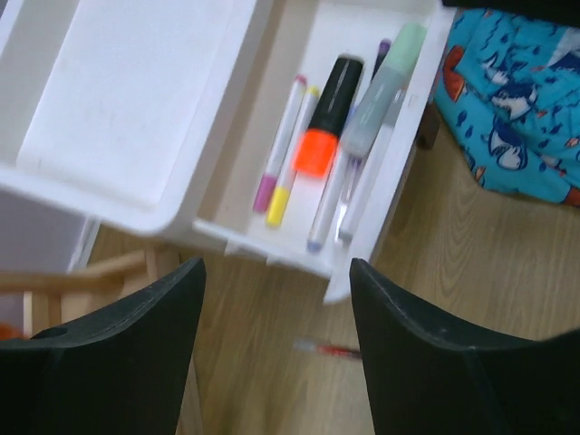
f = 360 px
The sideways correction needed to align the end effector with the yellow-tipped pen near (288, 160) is 0.003 meters to the right.
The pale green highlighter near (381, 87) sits 0.188 meters from the gripper's fingertips.
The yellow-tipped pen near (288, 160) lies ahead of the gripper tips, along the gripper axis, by 0.146 meters.
